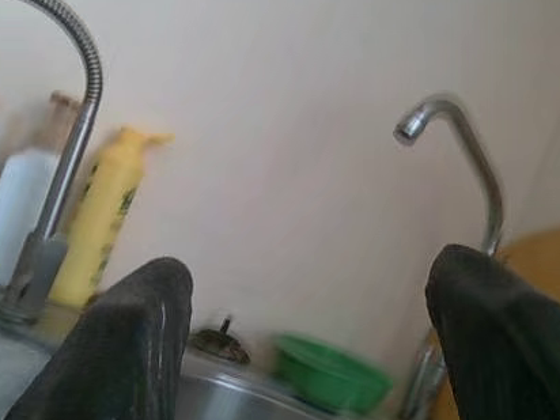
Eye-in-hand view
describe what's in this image Two dark gripper fingers are in front of a metal sink with two curved faucets, a yellow pump bottle, a white bottle, a sink strainer, a green plastic bowl or basin and a round wooden board against a pale wall.
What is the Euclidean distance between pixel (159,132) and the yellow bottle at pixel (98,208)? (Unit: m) 0.117 m
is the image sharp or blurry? It's fairly blurry, with soft edges on most objects.
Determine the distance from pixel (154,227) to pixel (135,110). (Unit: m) Estimated: 0.128 m.
